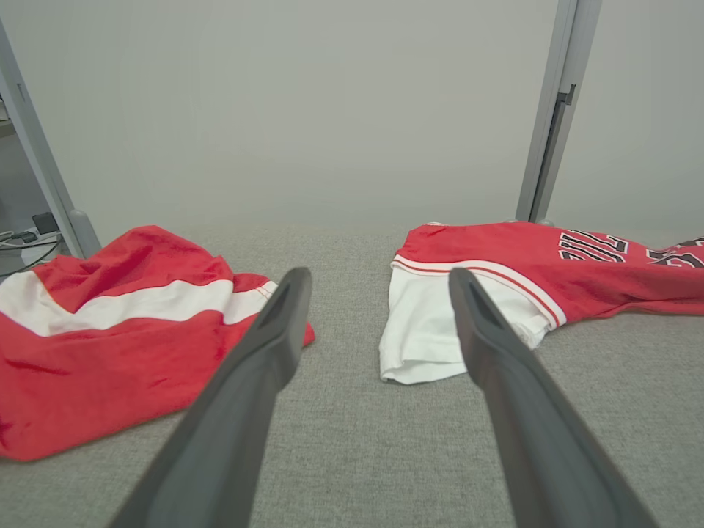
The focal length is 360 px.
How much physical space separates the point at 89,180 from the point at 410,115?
70.5cm

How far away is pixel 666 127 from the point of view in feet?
1.89

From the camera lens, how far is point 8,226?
4.298 ft

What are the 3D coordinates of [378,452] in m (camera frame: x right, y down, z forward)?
(0.015, 0.105, 0.200)

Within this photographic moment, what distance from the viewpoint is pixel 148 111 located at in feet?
2.34

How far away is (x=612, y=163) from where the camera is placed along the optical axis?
0.63 m

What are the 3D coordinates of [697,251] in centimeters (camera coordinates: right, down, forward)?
(31.0, -1.0, 28.4)

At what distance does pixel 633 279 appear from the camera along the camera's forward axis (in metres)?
0.26

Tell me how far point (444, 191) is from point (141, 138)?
614 mm

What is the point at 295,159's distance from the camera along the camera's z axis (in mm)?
722

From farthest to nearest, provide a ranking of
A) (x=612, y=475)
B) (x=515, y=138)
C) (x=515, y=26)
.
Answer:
1. (x=515, y=138)
2. (x=515, y=26)
3. (x=612, y=475)

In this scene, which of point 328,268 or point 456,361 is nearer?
point 456,361

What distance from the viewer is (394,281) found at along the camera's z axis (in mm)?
321

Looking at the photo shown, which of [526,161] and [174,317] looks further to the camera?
[526,161]

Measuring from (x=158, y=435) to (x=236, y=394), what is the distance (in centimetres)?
19.2

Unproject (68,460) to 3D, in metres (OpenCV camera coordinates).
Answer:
(-0.159, 0.111, 0.213)

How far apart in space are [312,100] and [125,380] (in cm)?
56.5

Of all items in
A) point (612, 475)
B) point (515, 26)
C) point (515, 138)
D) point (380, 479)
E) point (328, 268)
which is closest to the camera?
point (612, 475)

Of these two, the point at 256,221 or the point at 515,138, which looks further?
the point at 256,221

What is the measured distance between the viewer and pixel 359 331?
0.28 metres

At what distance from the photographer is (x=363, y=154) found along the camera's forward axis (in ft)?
2.28

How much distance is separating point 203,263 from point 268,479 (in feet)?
0.64

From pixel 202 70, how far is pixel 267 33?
140 mm
